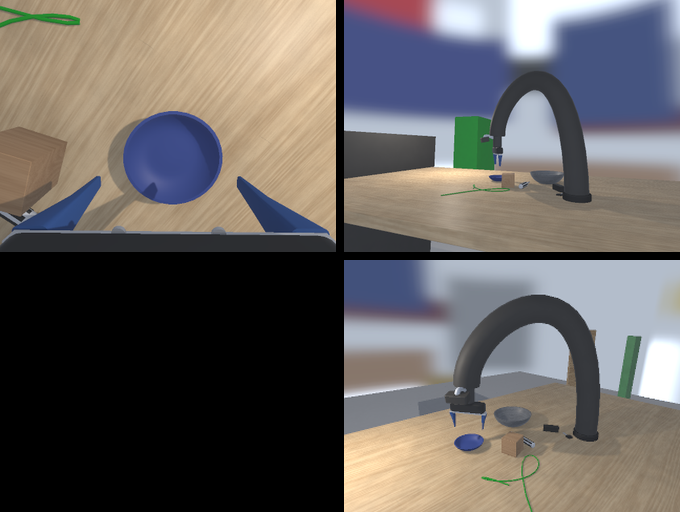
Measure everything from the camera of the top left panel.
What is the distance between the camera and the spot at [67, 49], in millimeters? 168 millimeters
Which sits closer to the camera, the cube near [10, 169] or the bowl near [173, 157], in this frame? the cube
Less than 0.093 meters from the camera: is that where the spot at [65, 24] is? no
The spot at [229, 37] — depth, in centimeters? 16.7 centimeters
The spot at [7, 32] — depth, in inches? 6.5 inches
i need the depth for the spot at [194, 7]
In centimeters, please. 16.1 centimeters
